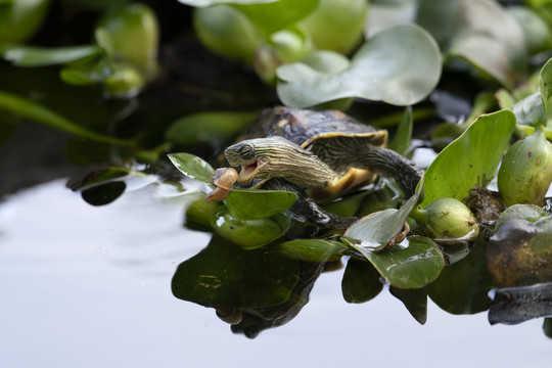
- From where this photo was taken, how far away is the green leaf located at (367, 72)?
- 27.4 in.
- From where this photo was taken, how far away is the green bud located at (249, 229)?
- 23.8 in.
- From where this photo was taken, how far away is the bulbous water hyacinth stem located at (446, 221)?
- 22.9 in.
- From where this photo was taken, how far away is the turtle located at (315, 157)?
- 24.9 in.
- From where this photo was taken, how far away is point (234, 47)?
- 32.4 in.
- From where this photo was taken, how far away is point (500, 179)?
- 24.0 in.
